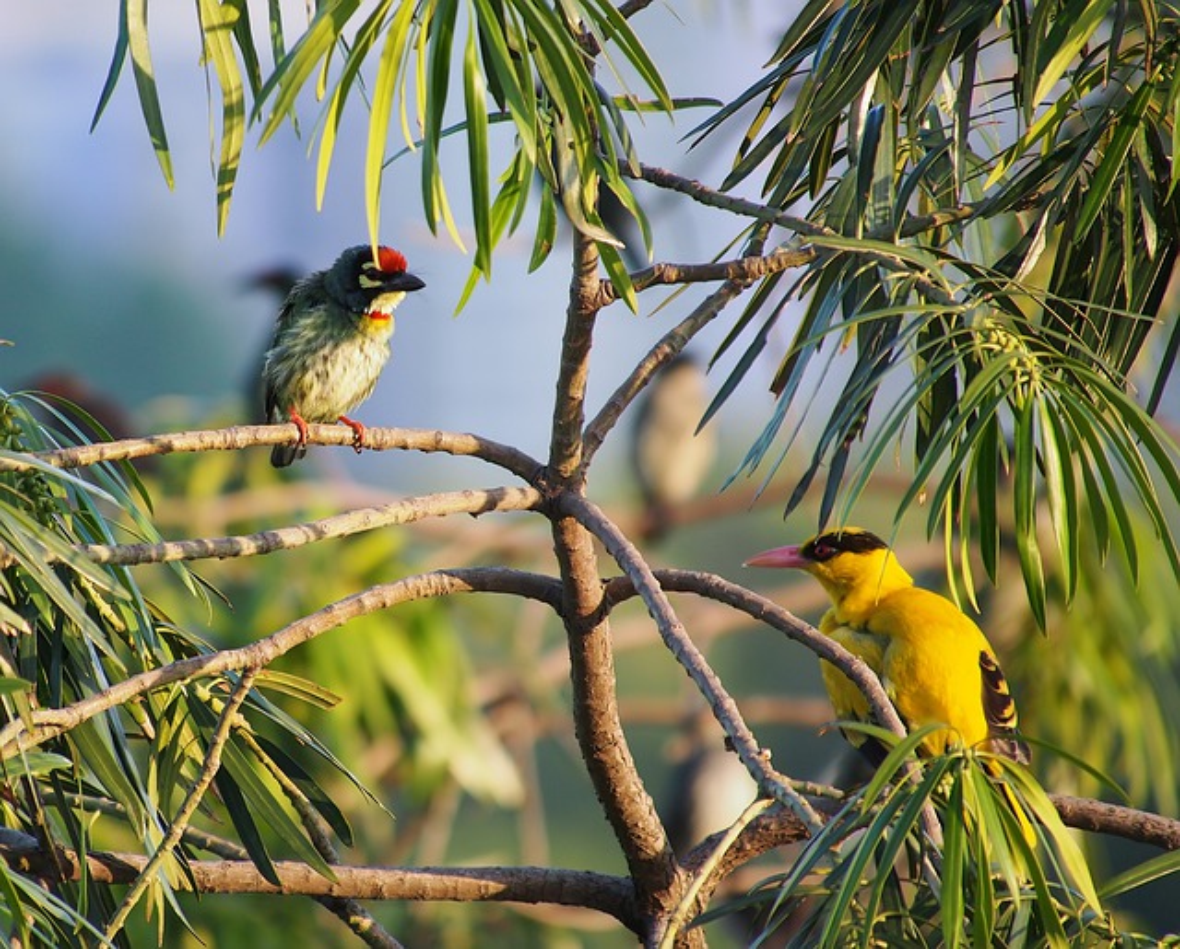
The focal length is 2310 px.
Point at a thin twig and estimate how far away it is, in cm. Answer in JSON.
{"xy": [694, 658], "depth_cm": 143.2}
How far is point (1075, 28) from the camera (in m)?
1.513
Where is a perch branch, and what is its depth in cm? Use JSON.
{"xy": [314, 529], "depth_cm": 149.5}
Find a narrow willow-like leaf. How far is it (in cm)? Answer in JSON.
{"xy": [478, 152], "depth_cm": 132.8}
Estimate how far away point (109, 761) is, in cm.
146.7
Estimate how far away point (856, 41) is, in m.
1.570
